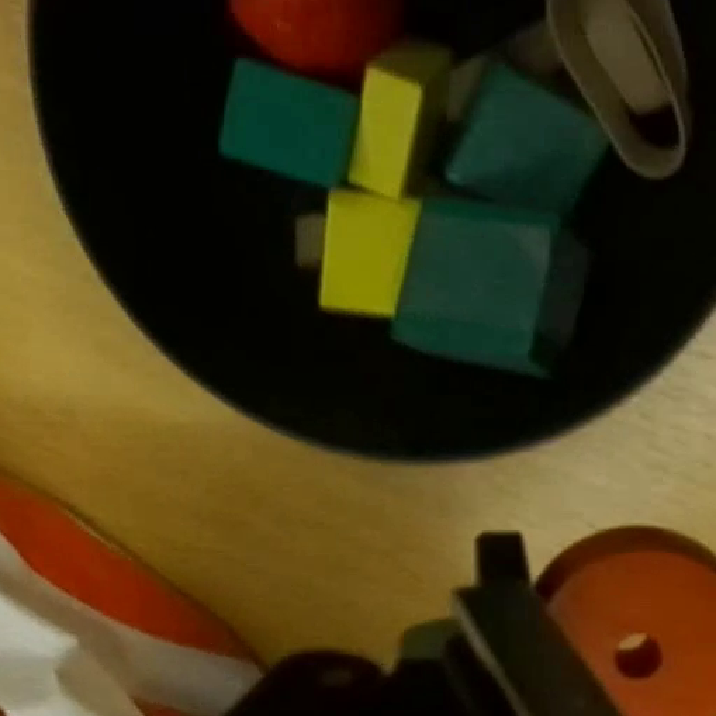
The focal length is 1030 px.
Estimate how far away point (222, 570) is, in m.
0.371
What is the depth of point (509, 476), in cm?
34.2
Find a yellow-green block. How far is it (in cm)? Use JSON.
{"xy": [408, 73], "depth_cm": 25.9}
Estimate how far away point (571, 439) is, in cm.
33.4
